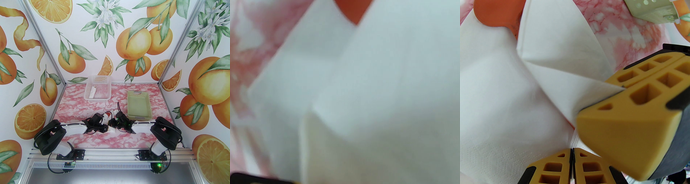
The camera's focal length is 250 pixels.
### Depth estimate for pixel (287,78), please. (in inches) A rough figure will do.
Pixel (287,78) sits 6 in from the camera.

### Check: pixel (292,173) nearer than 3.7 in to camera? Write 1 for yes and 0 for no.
0

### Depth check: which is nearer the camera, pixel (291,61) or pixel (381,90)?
Depth-wise, of pixel (291,61) and pixel (381,90), the nearer is pixel (381,90).

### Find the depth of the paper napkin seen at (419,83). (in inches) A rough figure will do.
From the viewpoint of this photo, the paper napkin seen at (419,83) is 3 in away.

